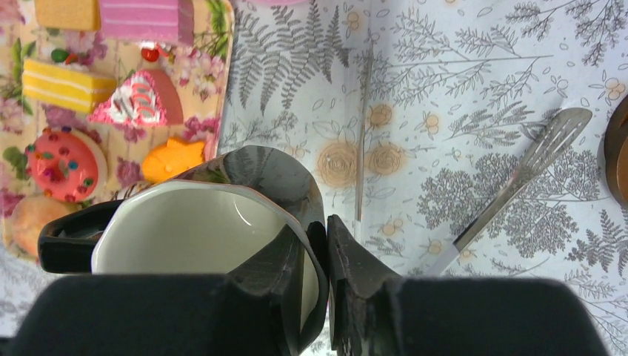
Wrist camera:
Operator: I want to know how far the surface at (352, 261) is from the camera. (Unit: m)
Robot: 0.088
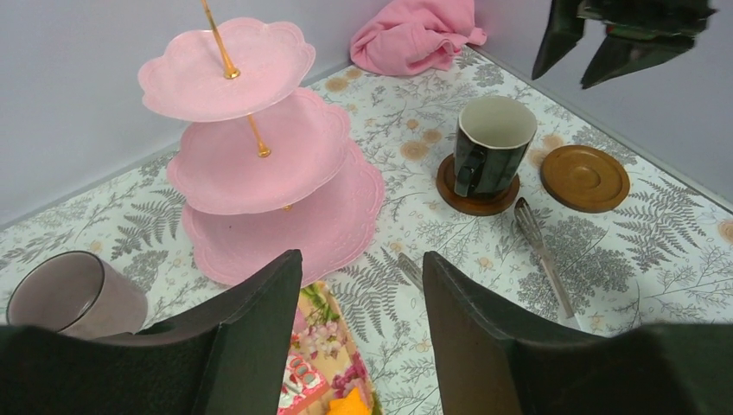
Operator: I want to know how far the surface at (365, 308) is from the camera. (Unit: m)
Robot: 0.420
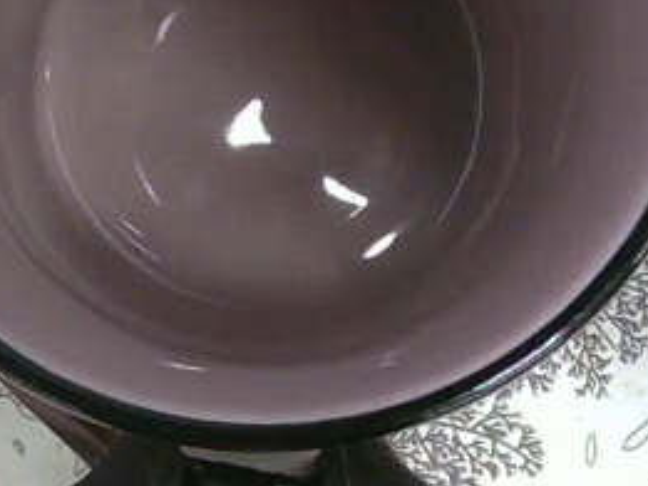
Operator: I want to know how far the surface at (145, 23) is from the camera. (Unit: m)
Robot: 0.143
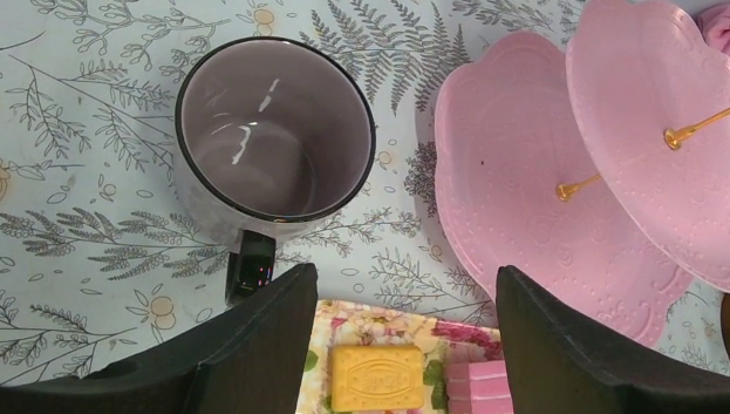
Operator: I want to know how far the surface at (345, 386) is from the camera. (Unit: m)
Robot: 0.280
